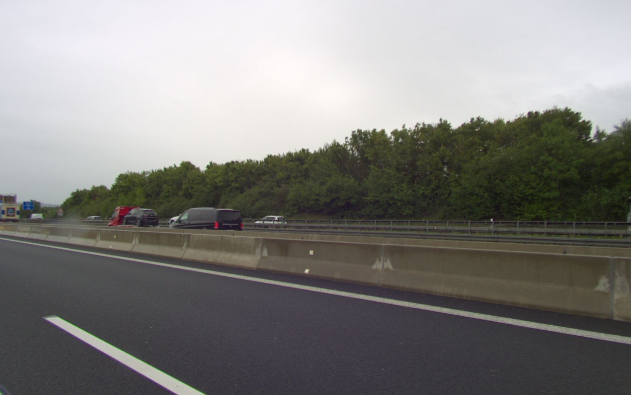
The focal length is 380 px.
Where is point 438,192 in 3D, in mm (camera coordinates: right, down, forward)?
(14444, -500, 45076)

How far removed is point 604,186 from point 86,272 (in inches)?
1664

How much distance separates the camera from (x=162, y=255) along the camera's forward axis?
1248 cm

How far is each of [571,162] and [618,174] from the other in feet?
19.4

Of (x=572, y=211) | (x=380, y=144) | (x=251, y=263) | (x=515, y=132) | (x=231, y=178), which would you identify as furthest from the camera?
(x=231, y=178)

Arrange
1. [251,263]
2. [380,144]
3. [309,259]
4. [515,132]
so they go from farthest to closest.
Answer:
[380,144]
[515,132]
[251,263]
[309,259]

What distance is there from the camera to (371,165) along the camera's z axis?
190 feet

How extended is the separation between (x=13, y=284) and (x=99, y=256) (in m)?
5.63

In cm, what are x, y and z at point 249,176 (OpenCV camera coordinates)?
(-1317, -402, 7452)

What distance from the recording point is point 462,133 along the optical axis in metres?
50.6

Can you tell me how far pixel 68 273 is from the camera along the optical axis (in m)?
9.34

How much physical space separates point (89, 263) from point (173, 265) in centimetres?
272

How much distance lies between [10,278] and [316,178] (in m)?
49.4

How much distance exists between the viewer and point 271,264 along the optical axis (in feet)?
30.2

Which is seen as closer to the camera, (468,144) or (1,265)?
(1,265)

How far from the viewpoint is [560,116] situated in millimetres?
41186

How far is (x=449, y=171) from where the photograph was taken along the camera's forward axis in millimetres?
47554

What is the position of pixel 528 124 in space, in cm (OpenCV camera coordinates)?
(2363, -784, 4336)

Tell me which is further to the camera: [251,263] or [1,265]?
[1,265]

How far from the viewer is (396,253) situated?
23.9 feet

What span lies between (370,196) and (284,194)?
58.7ft

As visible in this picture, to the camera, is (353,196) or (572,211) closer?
(572,211)

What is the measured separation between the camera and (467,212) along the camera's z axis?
42.0 metres
